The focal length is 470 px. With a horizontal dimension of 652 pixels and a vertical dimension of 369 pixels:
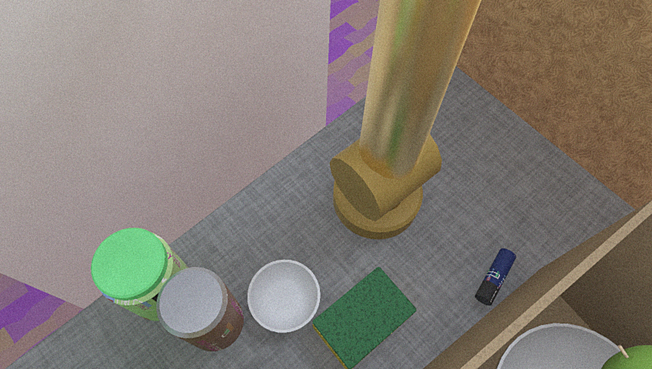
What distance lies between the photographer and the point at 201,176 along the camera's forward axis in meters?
1.022

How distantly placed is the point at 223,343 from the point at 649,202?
422mm

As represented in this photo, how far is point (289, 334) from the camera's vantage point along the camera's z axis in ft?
1.798

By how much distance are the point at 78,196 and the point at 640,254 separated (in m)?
0.783

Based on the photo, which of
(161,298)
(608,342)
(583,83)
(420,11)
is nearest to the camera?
(420,11)

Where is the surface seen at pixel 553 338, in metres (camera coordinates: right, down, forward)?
(0.246, 0.167, 0.514)

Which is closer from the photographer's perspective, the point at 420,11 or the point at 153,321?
the point at 420,11

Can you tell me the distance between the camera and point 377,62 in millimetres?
358

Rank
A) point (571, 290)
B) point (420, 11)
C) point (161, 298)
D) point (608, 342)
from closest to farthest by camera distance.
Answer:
point (420, 11)
point (161, 298)
point (608, 342)
point (571, 290)

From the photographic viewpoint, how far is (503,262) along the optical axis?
0.568 m

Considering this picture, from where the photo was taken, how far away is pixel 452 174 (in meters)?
0.641

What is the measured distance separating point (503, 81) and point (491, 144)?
17.4cm

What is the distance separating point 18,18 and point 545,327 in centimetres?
64.9

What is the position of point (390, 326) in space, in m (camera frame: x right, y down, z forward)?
(0.070, 0.156, 0.520)

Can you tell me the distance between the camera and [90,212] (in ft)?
2.759

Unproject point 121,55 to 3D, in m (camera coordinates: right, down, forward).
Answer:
(-0.278, -0.175, 0.646)

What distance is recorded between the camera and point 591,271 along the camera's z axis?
49.6cm

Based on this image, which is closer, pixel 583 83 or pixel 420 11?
pixel 420 11

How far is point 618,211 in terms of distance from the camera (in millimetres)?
622

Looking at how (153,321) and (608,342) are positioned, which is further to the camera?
(153,321)

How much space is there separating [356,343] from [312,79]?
684 millimetres

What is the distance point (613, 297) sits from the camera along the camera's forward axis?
0.490 metres

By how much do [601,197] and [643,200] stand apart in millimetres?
134
